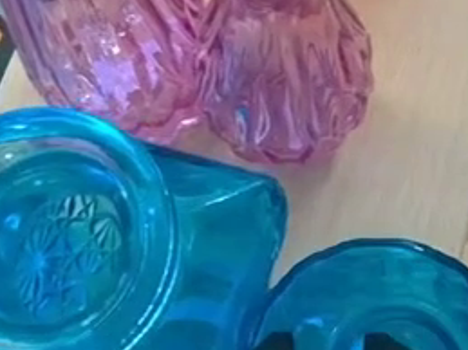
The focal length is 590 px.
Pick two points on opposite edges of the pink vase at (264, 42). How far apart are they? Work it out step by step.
Physical size ≈ 5.1 cm
Edge pixels: (200, 48), (368, 34)
Size in pixels = √((368 - 200)² + (48 - 34)²) = 169 px
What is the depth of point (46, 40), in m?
0.172
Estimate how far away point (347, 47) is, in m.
0.170
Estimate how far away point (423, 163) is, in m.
0.224
